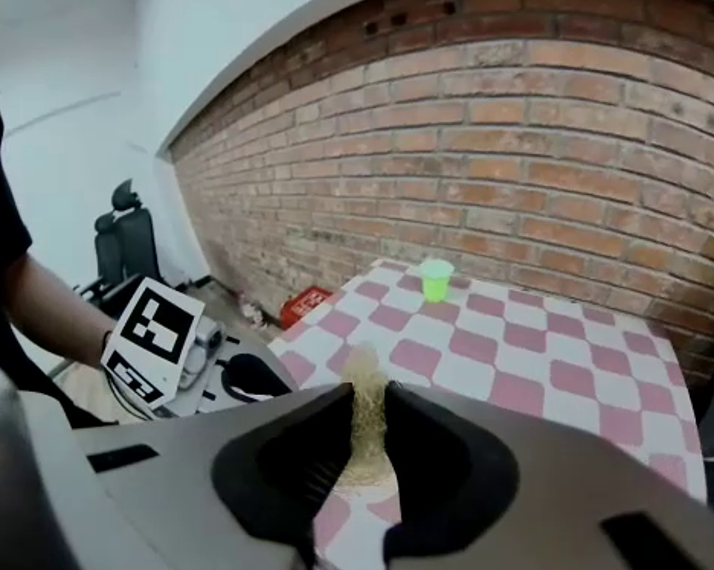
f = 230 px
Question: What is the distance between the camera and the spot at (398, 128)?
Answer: ~48.5 cm

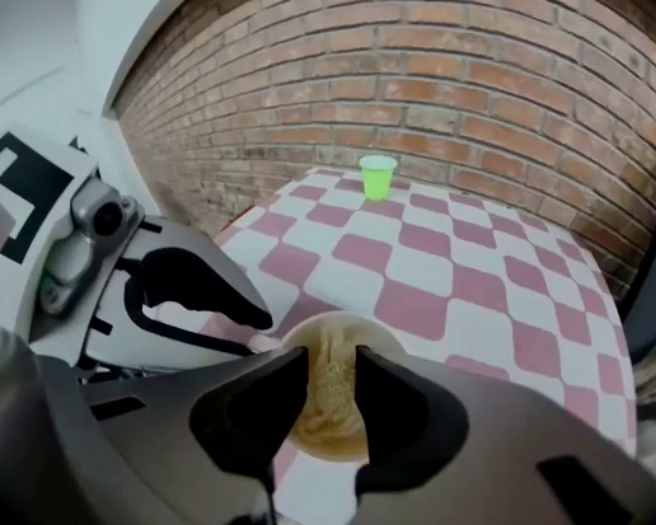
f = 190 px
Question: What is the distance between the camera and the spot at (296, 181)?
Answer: ~48.3 cm

